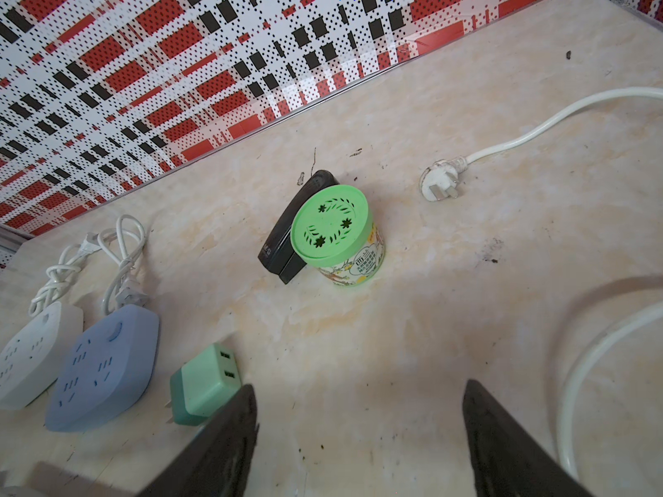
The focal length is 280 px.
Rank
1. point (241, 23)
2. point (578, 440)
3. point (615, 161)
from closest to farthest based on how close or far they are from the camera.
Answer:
point (578, 440)
point (615, 161)
point (241, 23)

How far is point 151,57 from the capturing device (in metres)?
0.449

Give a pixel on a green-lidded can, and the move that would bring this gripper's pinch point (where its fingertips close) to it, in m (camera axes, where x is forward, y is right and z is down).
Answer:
[332,227], offset (0.120, -0.006, -0.063)

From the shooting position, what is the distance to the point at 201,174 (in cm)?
48.1

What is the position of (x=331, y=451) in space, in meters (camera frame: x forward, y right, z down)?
(0.186, 0.001, 0.125)

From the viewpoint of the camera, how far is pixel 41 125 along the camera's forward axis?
0.534 meters

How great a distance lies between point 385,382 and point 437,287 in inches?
2.91

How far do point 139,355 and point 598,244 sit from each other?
394 millimetres

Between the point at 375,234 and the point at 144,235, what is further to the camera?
the point at 144,235

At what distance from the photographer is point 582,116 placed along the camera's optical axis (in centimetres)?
21.7

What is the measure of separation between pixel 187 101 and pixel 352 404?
0.530 m

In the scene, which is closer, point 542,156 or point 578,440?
point 578,440

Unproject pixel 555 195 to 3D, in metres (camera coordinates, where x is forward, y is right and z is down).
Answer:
(0.197, 0.171, -0.038)

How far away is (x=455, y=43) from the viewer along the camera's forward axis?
35.3cm

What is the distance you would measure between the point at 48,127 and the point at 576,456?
0.802m

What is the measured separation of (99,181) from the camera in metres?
0.635

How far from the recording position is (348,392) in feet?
0.653

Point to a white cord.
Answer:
[597,99]

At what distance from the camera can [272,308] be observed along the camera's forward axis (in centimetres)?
26.9
